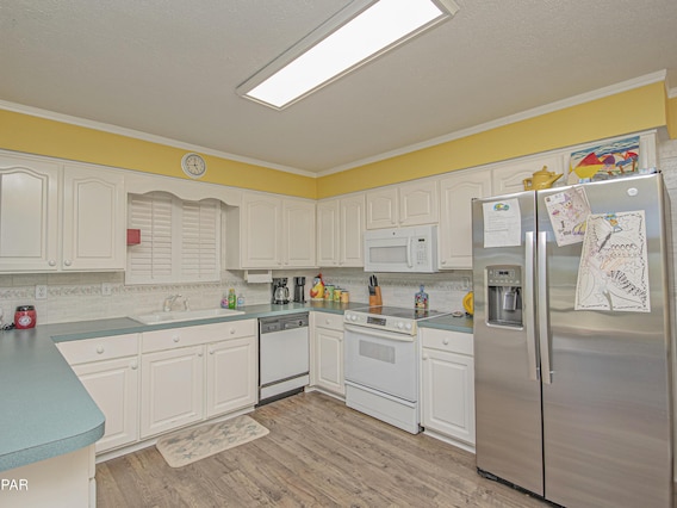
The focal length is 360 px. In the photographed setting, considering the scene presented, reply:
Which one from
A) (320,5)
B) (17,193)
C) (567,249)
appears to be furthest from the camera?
(17,193)

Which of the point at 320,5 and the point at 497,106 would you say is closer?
the point at 320,5

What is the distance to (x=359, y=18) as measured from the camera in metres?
1.58

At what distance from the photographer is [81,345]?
7.48 ft

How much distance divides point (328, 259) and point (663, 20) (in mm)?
3131

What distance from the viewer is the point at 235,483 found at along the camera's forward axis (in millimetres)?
2200

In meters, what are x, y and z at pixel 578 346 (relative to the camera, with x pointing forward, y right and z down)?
(1.93, 1.25, 0.48)

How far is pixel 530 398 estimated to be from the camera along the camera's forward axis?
6.81 ft

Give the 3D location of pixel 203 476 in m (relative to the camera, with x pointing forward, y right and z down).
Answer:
(2.25, -0.87, 1.42)

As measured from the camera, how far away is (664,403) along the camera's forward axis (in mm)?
1726

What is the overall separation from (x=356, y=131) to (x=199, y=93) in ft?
4.26

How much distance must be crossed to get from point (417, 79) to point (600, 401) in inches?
79.3

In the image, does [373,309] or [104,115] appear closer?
[104,115]

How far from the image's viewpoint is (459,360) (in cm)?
260

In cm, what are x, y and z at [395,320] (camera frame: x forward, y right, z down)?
(295, 46, 54)

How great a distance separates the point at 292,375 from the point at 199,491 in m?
1.49

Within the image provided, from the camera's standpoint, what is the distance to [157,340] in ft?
8.61

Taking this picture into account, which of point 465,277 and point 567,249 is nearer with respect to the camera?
point 567,249

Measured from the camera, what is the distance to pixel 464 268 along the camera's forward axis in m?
2.99

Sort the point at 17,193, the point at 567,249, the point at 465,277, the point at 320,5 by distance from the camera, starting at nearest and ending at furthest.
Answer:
1. the point at 320,5
2. the point at 567,249
3. the point at 17,193
4. the point at 465,277

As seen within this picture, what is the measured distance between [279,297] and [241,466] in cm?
191

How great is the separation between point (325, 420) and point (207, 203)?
7.84ft

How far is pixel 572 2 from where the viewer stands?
1597 mm
